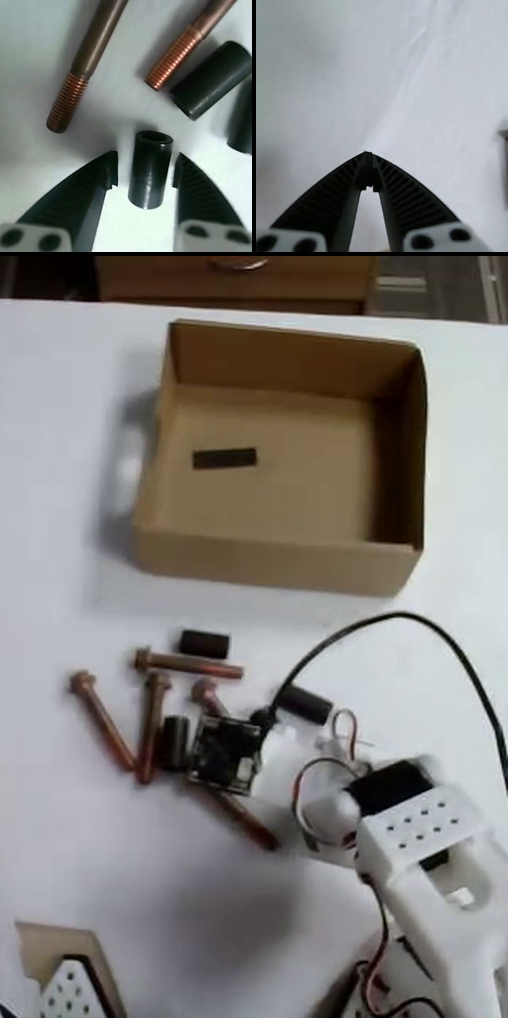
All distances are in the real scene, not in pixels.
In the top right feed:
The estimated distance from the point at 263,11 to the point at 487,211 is 27 cm.
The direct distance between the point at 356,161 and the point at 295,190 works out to 12 cm.
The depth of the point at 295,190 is 22 cm.
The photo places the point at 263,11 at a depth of 20 cm.
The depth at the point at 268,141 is 21 cm.
